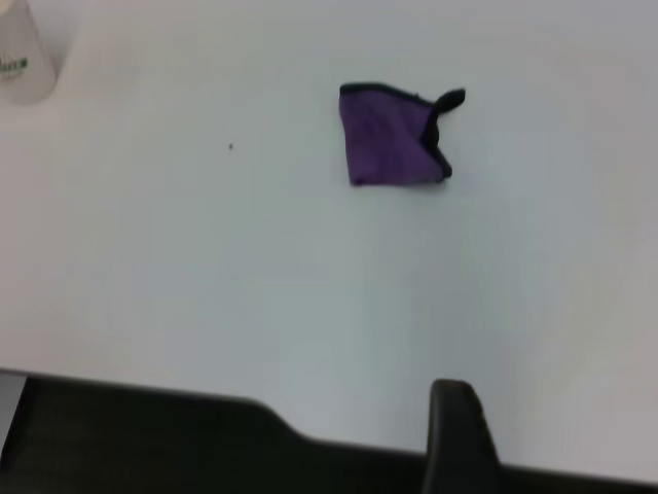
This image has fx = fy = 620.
<question>Which of the two, pixel x=356, y=59 or pixel x=256, y=406, is further from the camera?</question>
<answer>Pixel x=356, y=59.</answer>
<question>which one closer to camera, pixel x=199, y=53 or pixel x=153, y=243?</question>
<answer>Pixel x=153, y=243.</answer>
<question>From where this photo was taken, how far away is pixel x=93, y=383 in cm?</question>
<answer>Around 53.1 cm.</answer>
<question>How far apart, point to point, are pixel x=298, y=373 and pixel x=93, y=383 in cm?</question>
<answer>Around 17.3 cm.</answer>
<question>Can you tell how far pixel x=549, y=329 is from the camera in cm?</question>
<answer>Around 53.9 cm.</answer>
